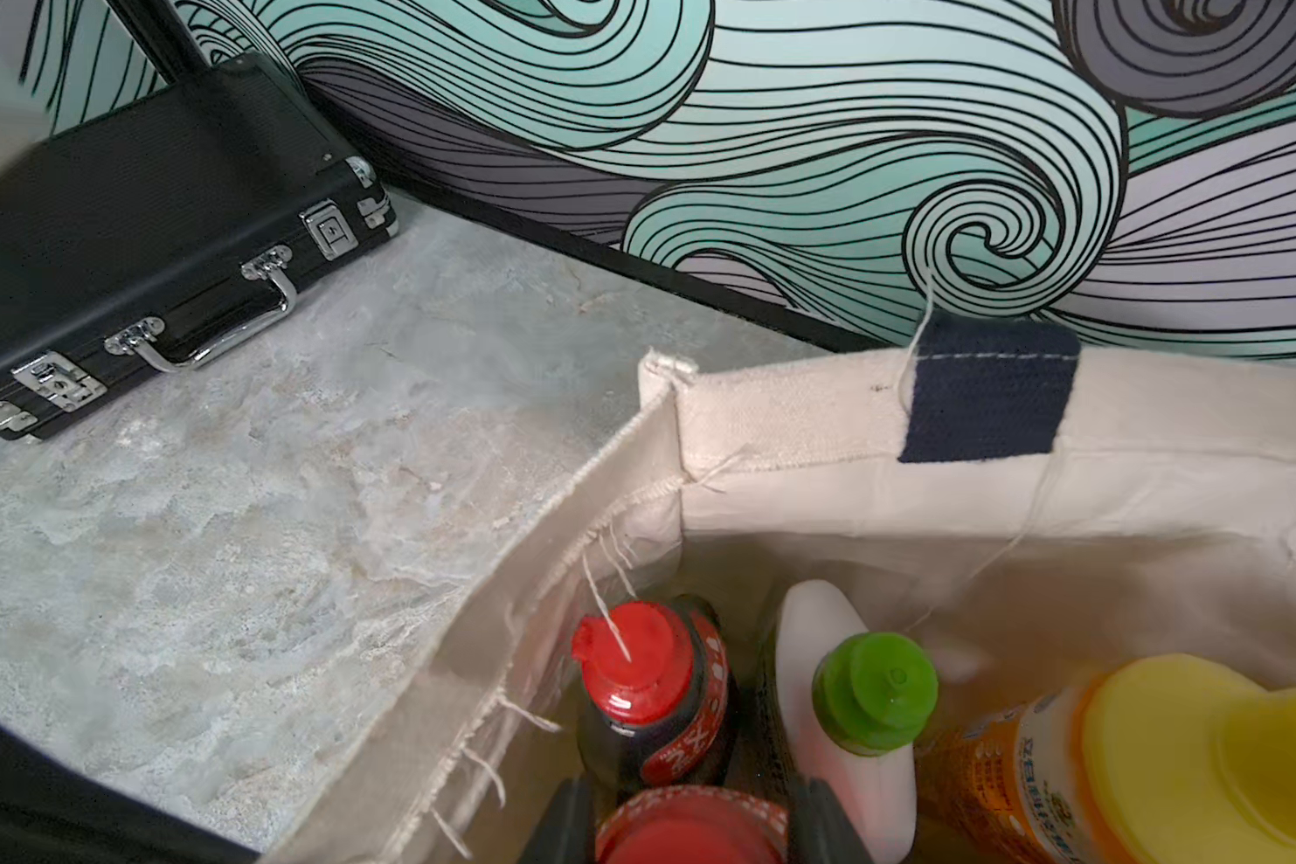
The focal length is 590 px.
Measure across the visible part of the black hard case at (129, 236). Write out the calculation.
Real size ≈ 21.0 cm
Edges: (74, 127), (196, 367)
Size in pixels = √((196 - 74)² + (367 - 127)²) = 269 px
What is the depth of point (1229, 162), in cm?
30.1
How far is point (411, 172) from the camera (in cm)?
56.9
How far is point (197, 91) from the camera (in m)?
0.484
